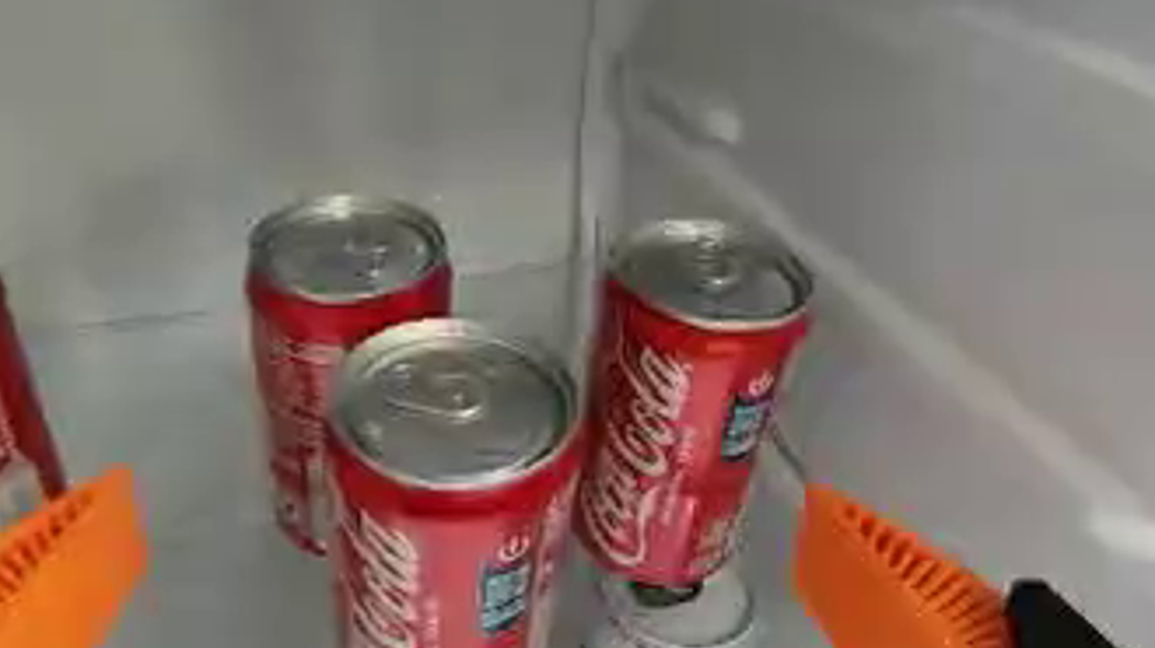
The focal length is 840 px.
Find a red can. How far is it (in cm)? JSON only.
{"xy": [708, 299], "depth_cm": 22.0}
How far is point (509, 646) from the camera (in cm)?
19.5
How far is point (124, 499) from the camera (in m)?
0.175
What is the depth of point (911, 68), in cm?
23.4
